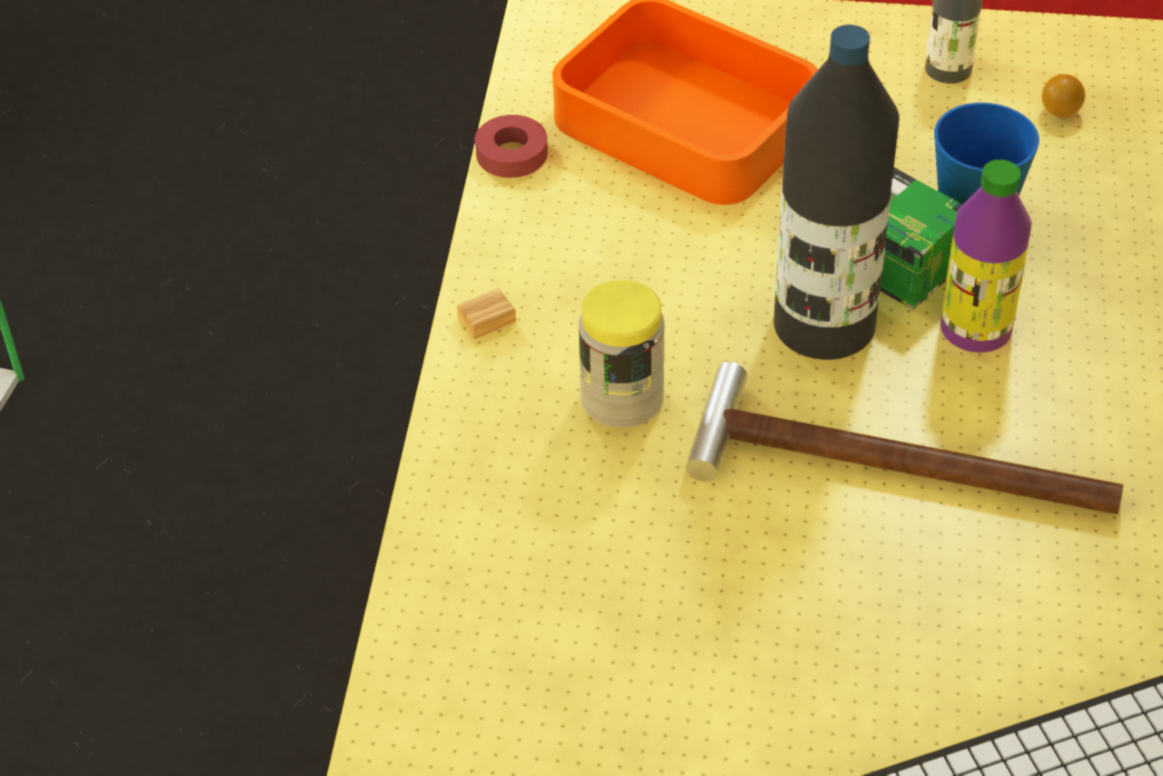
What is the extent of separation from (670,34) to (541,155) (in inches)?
8.13

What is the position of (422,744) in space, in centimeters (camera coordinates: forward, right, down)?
(161.5, -11.7, 26.1)

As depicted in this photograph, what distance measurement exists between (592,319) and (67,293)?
152.4 cm

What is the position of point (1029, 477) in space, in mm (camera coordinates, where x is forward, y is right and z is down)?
(1744, 355, 71)

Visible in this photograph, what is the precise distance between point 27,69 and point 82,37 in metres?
0.106

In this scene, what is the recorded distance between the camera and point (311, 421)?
2.914 metres

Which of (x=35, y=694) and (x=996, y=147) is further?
(x=35, y=694)

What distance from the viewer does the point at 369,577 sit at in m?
2.737

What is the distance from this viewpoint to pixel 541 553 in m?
1.732

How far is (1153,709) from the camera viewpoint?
1.607 m

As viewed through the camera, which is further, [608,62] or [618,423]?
[608,62]

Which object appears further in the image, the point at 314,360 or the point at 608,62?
the point at 314,360

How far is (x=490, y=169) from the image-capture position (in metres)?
2.029

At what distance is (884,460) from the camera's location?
1.767 m

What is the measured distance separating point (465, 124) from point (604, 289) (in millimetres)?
1584

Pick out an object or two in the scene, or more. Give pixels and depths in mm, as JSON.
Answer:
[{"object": "block", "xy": [486, 313], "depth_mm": 1886}, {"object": "bottle", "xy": [835, 203], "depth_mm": 1735}]

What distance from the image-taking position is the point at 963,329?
185.5 cm

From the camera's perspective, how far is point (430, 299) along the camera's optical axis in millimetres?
3062
